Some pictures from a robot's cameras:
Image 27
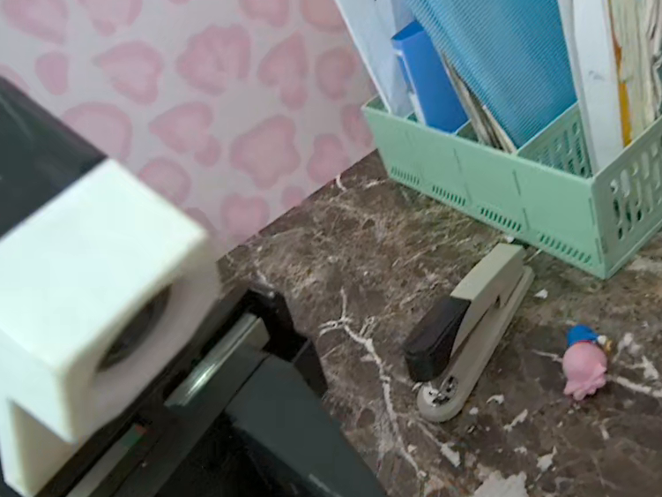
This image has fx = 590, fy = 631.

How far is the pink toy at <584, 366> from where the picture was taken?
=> around 36.9 centimeters
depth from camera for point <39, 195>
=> around 9.8 centimeters
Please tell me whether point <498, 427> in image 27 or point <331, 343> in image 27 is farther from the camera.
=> point <331, 343> in image 27
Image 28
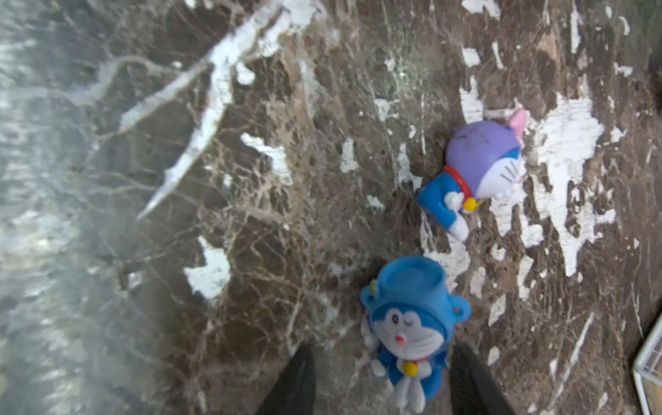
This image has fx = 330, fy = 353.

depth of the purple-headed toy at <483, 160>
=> around 10.8 centimeters
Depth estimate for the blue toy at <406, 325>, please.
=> around 10.4 centimeters
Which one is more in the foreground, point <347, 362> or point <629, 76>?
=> point <347, 362>
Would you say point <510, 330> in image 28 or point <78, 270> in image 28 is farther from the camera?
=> point <510, 330> in image 28
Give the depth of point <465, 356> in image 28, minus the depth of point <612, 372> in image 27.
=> -29.5 centimeters
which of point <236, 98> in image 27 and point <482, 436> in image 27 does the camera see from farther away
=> point <236, 98> in image 27
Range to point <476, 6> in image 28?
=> around 12.9 centimeters
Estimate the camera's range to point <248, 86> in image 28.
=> around 10.5 centimeters
